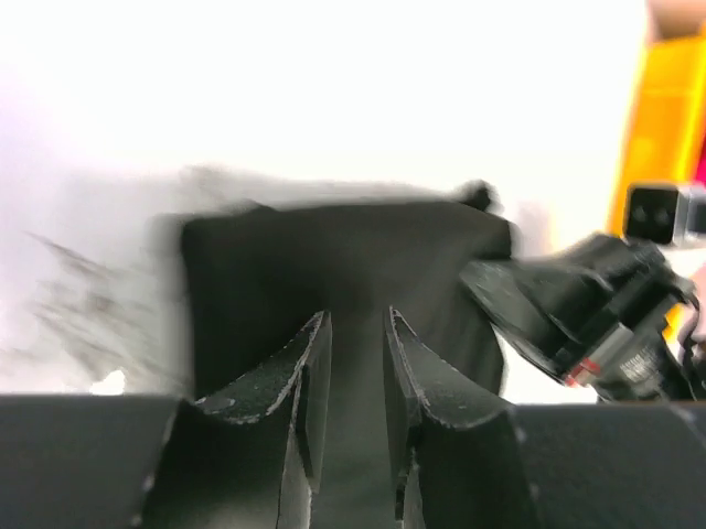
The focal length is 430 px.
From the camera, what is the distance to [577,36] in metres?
0.324

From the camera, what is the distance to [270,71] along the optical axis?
0.150 meters

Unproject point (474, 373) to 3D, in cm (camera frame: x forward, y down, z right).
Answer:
(27.5, 6.8, 7.4)

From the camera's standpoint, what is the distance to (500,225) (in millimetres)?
259

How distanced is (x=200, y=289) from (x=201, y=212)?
1.02 inches

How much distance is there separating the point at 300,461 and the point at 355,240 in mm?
109

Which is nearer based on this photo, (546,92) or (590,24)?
(546,92)

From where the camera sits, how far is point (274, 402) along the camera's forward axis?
0.073 m

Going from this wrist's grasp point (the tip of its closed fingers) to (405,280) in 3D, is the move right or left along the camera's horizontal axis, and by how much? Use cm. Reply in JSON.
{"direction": "right", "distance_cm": 2.4}

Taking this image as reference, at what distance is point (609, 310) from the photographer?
0.255 meters

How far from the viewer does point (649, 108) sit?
0.443 m

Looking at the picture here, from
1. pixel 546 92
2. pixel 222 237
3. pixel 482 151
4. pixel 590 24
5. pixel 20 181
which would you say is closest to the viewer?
pixel 20 181

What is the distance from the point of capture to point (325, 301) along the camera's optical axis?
17.7 cm

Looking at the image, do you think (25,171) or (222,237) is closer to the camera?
(25,171)

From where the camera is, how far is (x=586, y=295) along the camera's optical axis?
0.873 ft

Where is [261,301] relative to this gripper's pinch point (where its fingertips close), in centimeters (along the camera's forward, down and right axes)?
(0.9, -0.6, -3.4)

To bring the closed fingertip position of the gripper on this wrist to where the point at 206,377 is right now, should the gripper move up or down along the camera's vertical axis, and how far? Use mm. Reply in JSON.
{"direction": "down", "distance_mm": 21}

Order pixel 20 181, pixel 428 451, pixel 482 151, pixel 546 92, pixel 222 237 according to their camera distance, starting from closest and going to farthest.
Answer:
1. pixel 428 451
2. pixel 20 181
3. pixel 222 237
4. pixel 482 151
5. pixel 546 92

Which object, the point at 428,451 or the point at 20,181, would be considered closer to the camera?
the point at 428,451

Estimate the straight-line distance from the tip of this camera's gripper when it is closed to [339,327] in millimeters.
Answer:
36

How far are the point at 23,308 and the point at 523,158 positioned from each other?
0.951ft

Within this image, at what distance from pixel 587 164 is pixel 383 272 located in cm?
29.8

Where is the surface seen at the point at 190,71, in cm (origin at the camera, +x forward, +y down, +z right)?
(13.0, -5.9, -5.1)

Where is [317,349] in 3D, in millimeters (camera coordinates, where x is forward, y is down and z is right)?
(112, 22, -11)

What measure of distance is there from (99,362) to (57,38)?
0.089 meters

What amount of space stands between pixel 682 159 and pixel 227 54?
45.8 cm

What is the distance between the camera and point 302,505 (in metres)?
0.091
